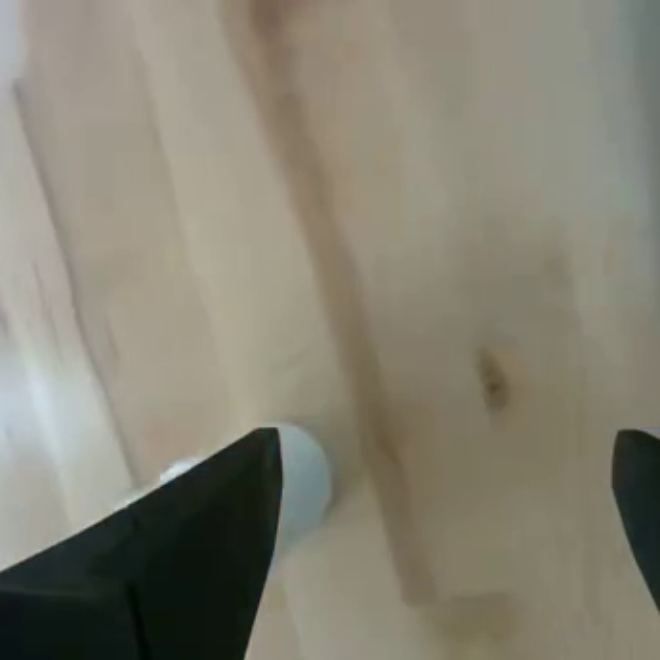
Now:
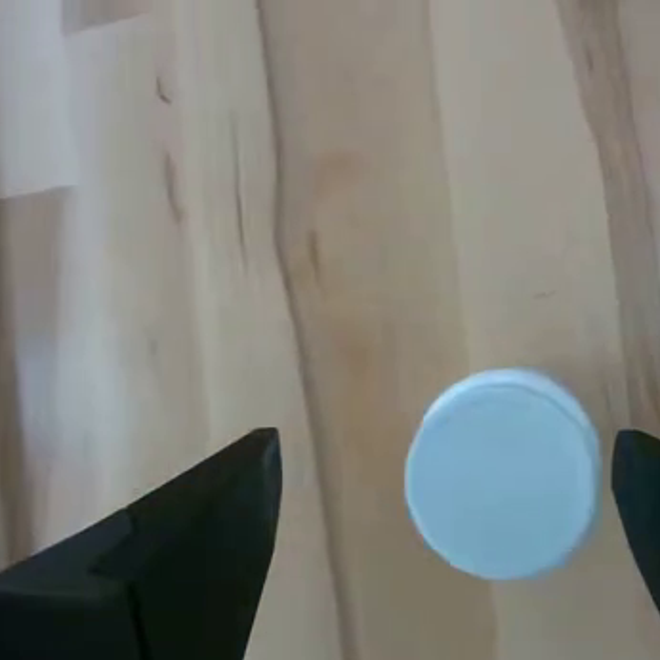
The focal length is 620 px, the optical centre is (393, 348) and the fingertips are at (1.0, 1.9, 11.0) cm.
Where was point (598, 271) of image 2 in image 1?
[320, 338]
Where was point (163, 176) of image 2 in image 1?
out of view
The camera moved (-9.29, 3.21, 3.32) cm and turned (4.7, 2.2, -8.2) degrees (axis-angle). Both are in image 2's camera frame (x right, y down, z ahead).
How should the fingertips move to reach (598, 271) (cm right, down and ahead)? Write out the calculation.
Match in image 1: (320, 338)
Lens distortion: small
With the camera's turn undone = (320, 338) rotated by (-4.7, -2.2, 8.2) degrees = (294, 377)
Disparity in x = 294 - 598 = -304 px
Pixels from centre = 294 - 393 = -99 px
Depth = (focal length * move right - pixels from centre * move ahead) / disparity = (620 * (-9.29) - (-99) * 3.32) / (-304) = (-5759.8 - (-328.68)) / (-304) = -5431.12 / (-304) = 17.9 cm
Right of the camera = (x - centre x) * depth / focal length = (598 - 393) * 17.9 / 620 = 5.9 cm
Down from the camera = (y - centre y) * depth / focal length = (271 - 348) * 17.9 / 620 = -2.2 cm
From the fingertips = (right, down, depth) - fingertips = (5.9, -2.2, 17.9) - (1.0, 1.9, 11.0) = (4.9, -4.1, 6.9) cm
If I closed now, would that point be between the fingertips? no
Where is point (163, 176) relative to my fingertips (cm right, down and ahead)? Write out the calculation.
Match in image 1: out of view, so can't triangulate
Estimated depth ~ 21.3 cm
Right of the camera = (x - centre x) * depth / focal length = (163 - 393) * 21.3 / 620 = -7.9 cm
Down from the camera = (y - centre y) * depth / focal length = (176 - 348) * 21.3 / 620 = -5.9 cm
From the fingertips = (right, down, depth) - fingertips = (-7.9, -5.9, 21.3) - (1.0, 1.9, 11.0) = (-8.9, -7.8, 10.3) cm
If I closed now, would that point be between the fingertips? no
